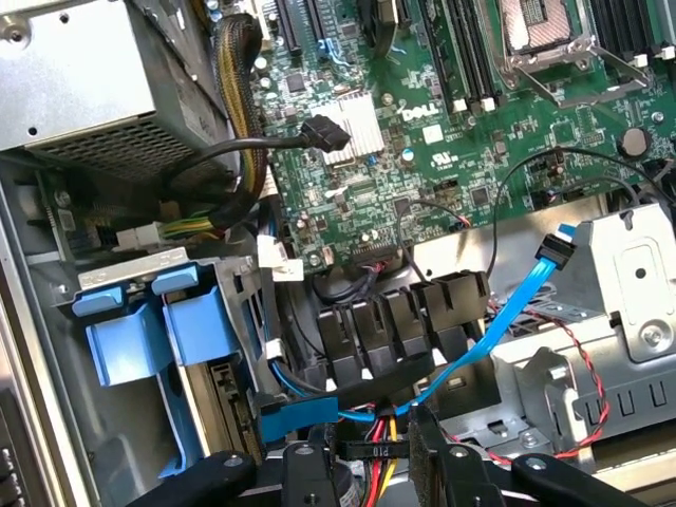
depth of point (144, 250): 22.4 cm
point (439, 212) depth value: 31.0 cm
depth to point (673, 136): 31.5 cm
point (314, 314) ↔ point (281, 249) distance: 9.5 cm
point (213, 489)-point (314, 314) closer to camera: point (213, 489)
